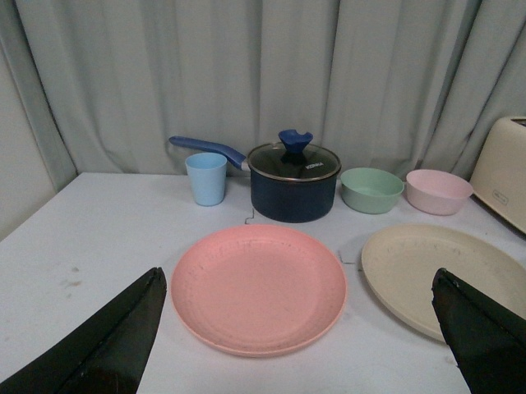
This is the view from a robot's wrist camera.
How far do the fingertips need to slide left or right to match up with the pink plate seen at (x=258, y=290)? I need it in inches.
left 0.6
Would a 20 inches advance of the TCP along its approach vector fall short of the pink plate seen at (x=258, y=290)?
Nope.
